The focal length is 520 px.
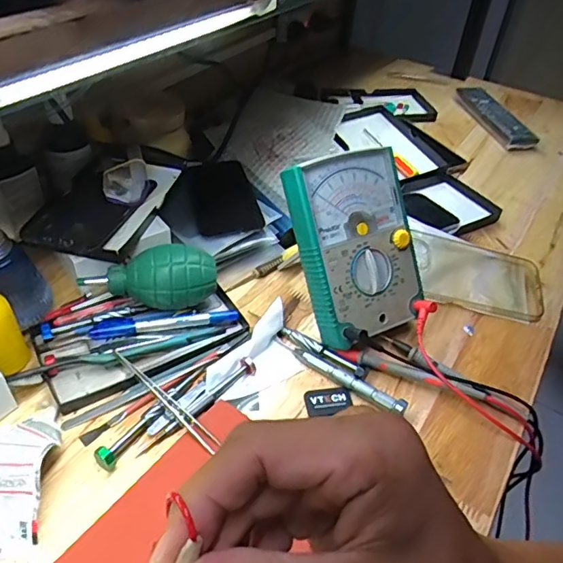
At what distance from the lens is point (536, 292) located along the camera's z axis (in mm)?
553

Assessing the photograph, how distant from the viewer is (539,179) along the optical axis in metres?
0.728

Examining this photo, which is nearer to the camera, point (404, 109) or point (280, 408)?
point (280, 408)

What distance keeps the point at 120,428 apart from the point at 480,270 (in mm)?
396

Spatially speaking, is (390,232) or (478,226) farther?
(478,226)

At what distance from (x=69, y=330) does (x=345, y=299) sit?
0.812ft

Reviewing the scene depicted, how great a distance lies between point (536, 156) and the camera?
2.530 ft

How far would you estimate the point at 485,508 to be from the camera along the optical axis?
38.0cm

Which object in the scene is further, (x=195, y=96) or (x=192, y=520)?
(x=195, y=96)

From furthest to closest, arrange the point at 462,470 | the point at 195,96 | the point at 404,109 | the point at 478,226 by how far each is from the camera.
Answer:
the point at 404,109, the point at 195,96, the point at 478,226, the point at 462,470

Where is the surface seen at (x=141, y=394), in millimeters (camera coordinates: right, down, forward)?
(-115, 93, 423)

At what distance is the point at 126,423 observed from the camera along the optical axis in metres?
0.408

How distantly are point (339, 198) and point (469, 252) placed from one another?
199mm

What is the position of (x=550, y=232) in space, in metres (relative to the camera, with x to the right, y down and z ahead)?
(0.343, -0.063, 0.659)

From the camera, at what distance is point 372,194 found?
469mm

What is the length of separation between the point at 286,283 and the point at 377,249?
119 millimetres

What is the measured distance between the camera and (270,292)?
532mm

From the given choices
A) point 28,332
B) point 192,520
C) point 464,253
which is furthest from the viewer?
point 464,253

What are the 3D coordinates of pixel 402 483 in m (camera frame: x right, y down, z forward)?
(0.037, 0.062, 0.158)

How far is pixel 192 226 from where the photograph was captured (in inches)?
21.48

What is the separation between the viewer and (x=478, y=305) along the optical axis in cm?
53.1

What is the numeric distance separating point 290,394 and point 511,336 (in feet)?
0.777

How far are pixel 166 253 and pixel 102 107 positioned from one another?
272 mm
